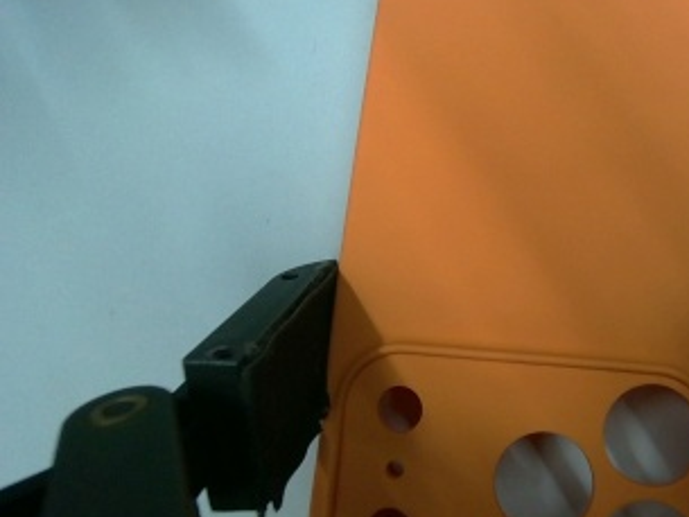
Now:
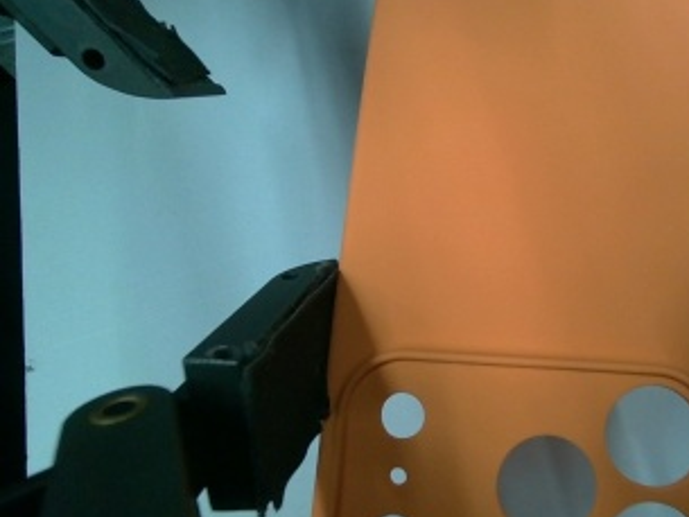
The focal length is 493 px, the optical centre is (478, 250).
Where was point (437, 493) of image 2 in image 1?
moved
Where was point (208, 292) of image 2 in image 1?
hidden
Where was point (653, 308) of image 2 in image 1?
moved
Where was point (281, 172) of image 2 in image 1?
[286, 198]
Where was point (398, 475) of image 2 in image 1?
moved
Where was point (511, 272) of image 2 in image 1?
moved
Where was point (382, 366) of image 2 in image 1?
moved
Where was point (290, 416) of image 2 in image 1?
on the gripper
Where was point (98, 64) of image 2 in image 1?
moved
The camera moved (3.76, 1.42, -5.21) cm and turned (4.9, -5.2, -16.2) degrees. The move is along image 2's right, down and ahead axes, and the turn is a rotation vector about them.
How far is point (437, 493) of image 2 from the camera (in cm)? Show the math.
In image 1: it moved, so can't triangulate
Estimated depth ~ 7.4 cm
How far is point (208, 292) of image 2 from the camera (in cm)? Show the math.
In image 1: hidden, so can't triangulate
Estimated depth ~ 15.6 cm
